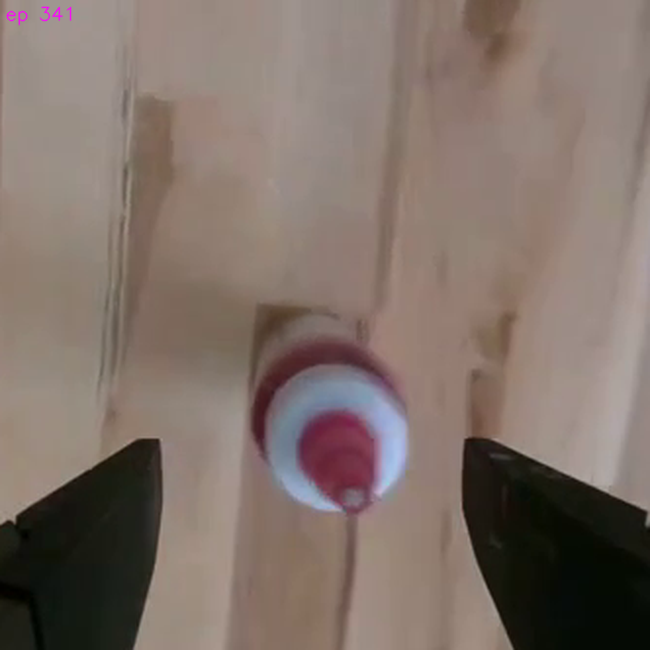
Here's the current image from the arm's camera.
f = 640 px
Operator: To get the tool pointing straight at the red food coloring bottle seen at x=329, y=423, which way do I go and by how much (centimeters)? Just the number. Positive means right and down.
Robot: 0.2, -0.3
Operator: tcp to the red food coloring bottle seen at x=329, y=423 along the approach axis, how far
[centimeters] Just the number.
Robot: 0.8
